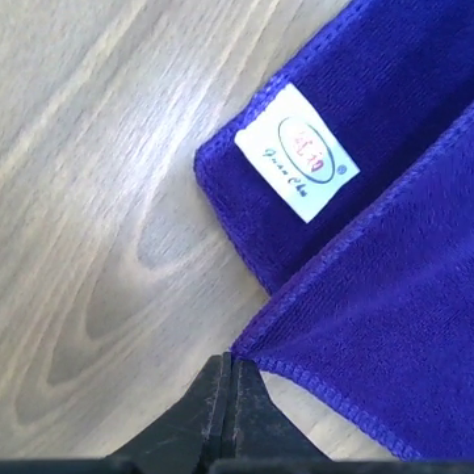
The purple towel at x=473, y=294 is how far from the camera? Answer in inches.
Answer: 7.1
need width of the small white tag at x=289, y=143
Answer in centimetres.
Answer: 3.4
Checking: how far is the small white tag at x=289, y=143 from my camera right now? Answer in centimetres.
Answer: 16.2
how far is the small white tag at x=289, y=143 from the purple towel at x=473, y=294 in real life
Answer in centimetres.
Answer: 8.3
